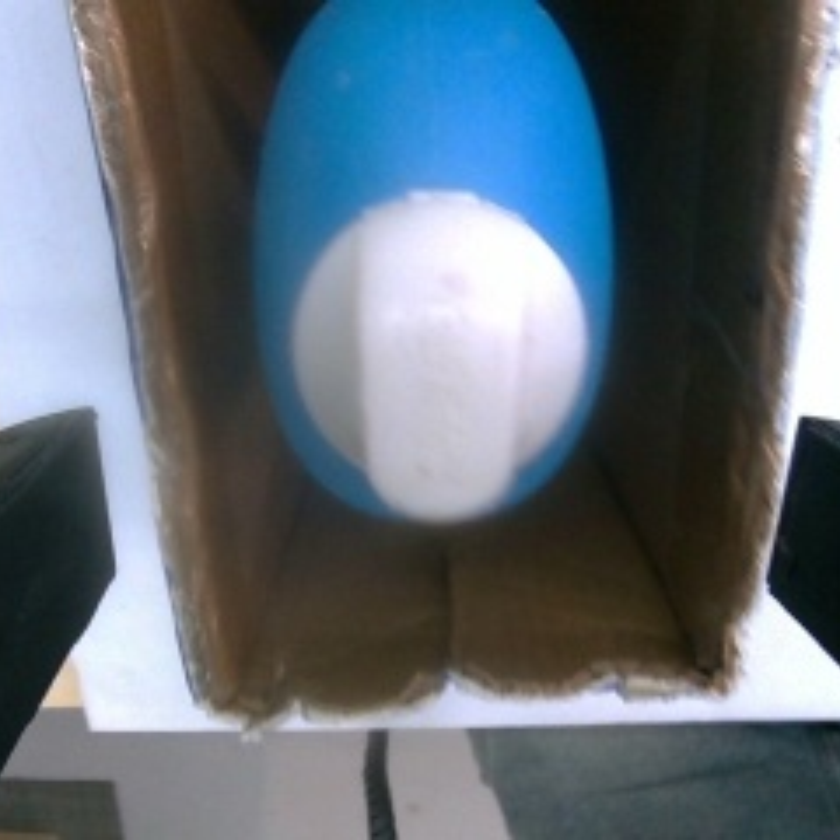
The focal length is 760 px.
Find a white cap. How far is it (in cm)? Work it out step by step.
Pixel: (439, 330)
Opposite edges: (333, 240), (541, 448)
Apparent size = sqrt((541 - 333)^2 + (448 - 240)^2) = 294 px
Real size: about 3.2 cm
Depth = focal length * real size / apparent size = 760 * 3.2 / 294 = 8.3 cm
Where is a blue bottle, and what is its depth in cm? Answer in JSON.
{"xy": [432, 204], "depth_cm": 8.1}
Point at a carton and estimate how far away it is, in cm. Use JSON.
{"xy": [572, 596], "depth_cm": 15.1}
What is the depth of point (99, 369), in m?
0.30
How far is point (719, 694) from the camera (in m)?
0.13
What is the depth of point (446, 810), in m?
1.18
